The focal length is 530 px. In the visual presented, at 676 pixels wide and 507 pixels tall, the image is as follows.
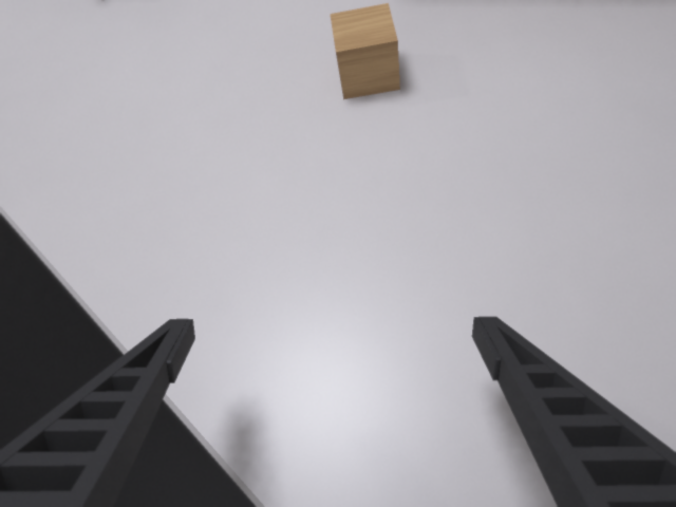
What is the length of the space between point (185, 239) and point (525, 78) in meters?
0.158

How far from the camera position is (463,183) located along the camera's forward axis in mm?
202

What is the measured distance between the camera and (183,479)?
3.540 feet

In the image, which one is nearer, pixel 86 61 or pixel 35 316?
pixel 86 61

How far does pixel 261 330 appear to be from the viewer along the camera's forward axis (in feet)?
0.596

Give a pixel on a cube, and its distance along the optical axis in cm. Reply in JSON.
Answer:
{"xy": [367, 51], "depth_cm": 21.4}

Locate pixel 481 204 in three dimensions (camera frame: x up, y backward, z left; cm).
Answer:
(1.8, -19.6, -5.3)

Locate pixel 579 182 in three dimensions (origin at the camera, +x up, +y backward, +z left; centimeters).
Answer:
(2.6, -19.5, -9.0)

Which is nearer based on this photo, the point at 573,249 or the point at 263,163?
the point at 573,249

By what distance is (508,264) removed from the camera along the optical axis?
0.596 feet

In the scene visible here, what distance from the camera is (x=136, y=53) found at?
10.71 inches

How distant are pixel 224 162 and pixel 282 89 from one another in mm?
47

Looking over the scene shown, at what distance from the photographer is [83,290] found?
7.88 inches

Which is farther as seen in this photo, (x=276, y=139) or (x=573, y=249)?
(x=276, y=139)

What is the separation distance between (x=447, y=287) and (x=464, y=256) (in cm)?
1.4

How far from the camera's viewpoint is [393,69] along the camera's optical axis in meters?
0.223

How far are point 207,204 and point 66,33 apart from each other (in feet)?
0.525

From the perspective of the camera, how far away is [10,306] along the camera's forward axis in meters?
1.358
